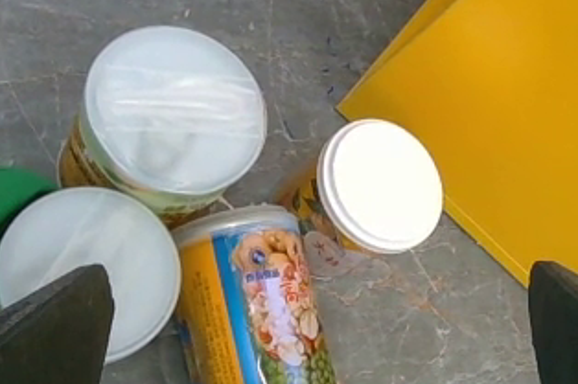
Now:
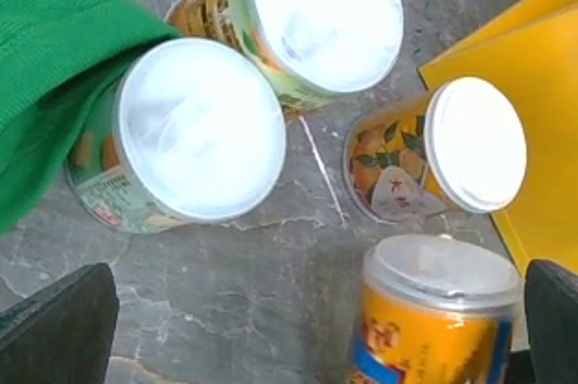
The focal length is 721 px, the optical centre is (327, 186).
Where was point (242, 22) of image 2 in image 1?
[99, 159]
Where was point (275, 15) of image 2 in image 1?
[123, 144]
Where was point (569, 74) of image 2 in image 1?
[464, 76]
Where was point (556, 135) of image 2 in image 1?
[478, 134]
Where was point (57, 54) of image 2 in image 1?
out of view
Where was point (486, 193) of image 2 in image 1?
[411, 224]
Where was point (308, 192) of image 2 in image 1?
hidden
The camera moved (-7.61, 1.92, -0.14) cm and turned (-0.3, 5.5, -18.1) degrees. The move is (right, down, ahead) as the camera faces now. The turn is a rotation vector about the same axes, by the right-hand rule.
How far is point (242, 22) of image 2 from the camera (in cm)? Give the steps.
Same point in image 1: (99, 159)
Lens distortion: small
Corrected for the turn = (99, 159) rotated by (0.3, -5.5, 18.1) degrees = (43, 71)
Shift in x = 43 − 242 = -199 px
Pixels from centre = 43 − 327 = -284 px
Depth = (focal length × move right − pixels from centre × move ahead) ÷ shift = (721 × (-7.61) − (-284) × (-0.14)) ÷ (-199) = (-5486.81 − 39.76) ÷ (-199) = -5526.57 ÷ (-199) = 27.8 cm
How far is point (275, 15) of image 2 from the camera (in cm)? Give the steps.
Same point in image 1: (123, 144)
Lens distortion: small
Corrected for the turn = (123, 144) rotated by (0.3, -5.5, 18.1) degrees = (72, 65)
Shift in x = 72 − 275 = -203 px
Pixels from centre = 72 − 327 = -255 px
Depth = (focal length × move right − pixels from centre × move ahead) ÷ shift = (721 × (-7.61) − (-255) × (-0.14)) ÷ (-203) = (-5486.81 − 35.7) ÷ (-203) = -5522.51 ÷ (-203) = 27.2 cm
